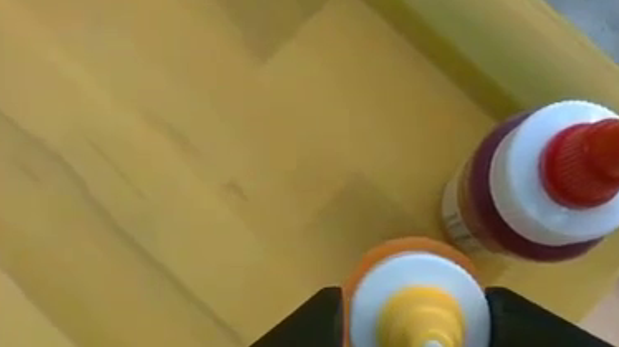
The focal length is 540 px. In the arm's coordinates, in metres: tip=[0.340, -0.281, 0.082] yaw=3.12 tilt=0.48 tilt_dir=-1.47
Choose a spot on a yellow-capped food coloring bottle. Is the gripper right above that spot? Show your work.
Yellow-capped food coloring bottle: pixel (416, 319)
Spot straight below the gripper: (423, 315)
Offset right in the image ≈ -0.002 m
Offset up in the image ≈ 0.001 m
Image right, in the arm's axes = (cos(yaw), sin(yaw)) = (cos(3.12), sin(3.12)) = (-1.000, 0.022)
Image up, in the arm's axes = (-sin(yaw), cos(yaw)) = (-0.022, -1.000)
Move = offset right × image right + offset up × image up = -0.002 × (-1.000, 0.022) + 0.001 × (-0.022, -1.000) = (0.002, -0.001) m
Goal = tip + move = (0.340, -0.281) + (0.002, -0.001) = (0.342, -0.282) m
Length of the move = √(0.002² + (-0.001)²) = 0.002 m
Lined up (within 0.02 m)? 0.002 < 0.02, so yes
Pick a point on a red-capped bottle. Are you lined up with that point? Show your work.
Red-capped bottle: pixel (558, 187)
Spot straight below the gripper: (423, 315)
Offset right in the image ≈ 0.025 m
Offset up in the image ≈ 0.025 m
Image right, in the arm's axes = (cos(yaw), sin(yaw)) = (cos(3.12), sin(3.12)) = (-1.000, 0.022)
Image up, in the arm's axes = (-sin(yaw), cos(yaw)) = (-0.022, -1.000)
Move = offset right × image right + offset up × image up = 0.025 × (-1.000, 0.022) + 0.025 × (-0.022, -1.000) = (-0.026, -0.024) m
Goal = tip + move = (0.340, -0.281) + (-0.026, -0.024) = (0.314, -0.305) m
Length of the move = √((-0.026)² + (-0.024)²) = 0.035 m
Lined up (within 0.02 m)? 0.035 ≥ 0.02, so no
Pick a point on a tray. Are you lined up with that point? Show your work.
Tray: pixel (95, 179)
Spot straight below the gripper: (423, 315)
Offset right in the image ≈ -0.122 m
Offset up in the image ≈ 0.047 m
Image right, in the arm's axes = (cos(yaw), sin(yaw)) = (cos(3.12), sin(3.12)) = (-1.000, 0.022)
Image up, in the arm's axes = (-sin(yaw), cos(yaw)) = (-0.022, -1.000)
Move = offset right × image right + offset up × image up = -0.122 × (-1.000, 0.022) + 0.047 × (-0.022, -1.000) = (0.121, -0.050) m
Goal = tip + move = (0.340, -0.281) + (0.121, -0.050) = (0.461, -0.331) m
Length of the move = √(0.121² + (-0.050)²) = 0.131 m
Lined up (within 0.02 m)? 0.131 ≥ 0.02, so no
